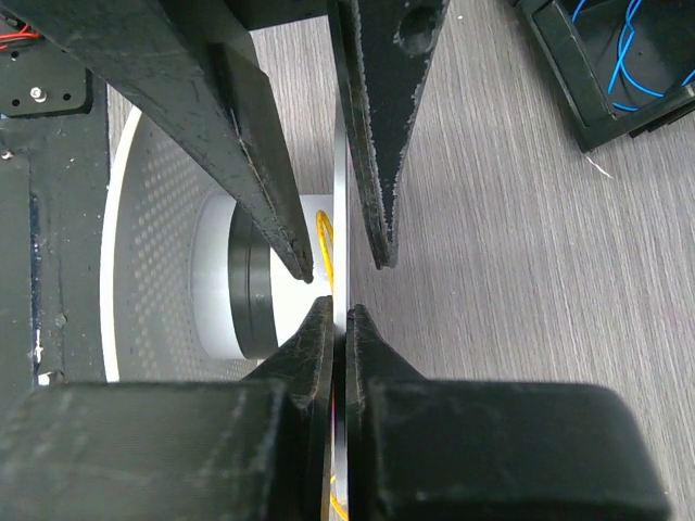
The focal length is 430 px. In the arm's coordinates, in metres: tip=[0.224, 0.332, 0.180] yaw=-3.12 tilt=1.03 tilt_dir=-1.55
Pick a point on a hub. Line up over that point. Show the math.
Hub: pixel (250, 293)
Where the gripper would land: (346, 318)
Offset right in the image ≈ -0.039 m
Offset up in the image ≈ 0.008 m
Image right, in the arm's axes = (cos(yaw), sin(yaw)) = (cos(-3.12), sin(-3.12)) = (-1.000, -0.022)
Image up, in the arm's axes = (-sin(yaw), cos(yaw)) = (0.022, -1.000)
Move = offset right × image right + offset up × image up = -0.039 × (-1.000, -0.022) + 0.008 × (0.022, -1.000) = (0.039, -0.007) m
New position = tip + move = (0.224, 0.332) + (0.039, -0.007) = (0.263, 0.325) m
Distance to move = √(0.039² + (-0.007)²) = 0.040 m
Already lined up (within 0.02 m)? 0.040 ≥ 0.02, so no
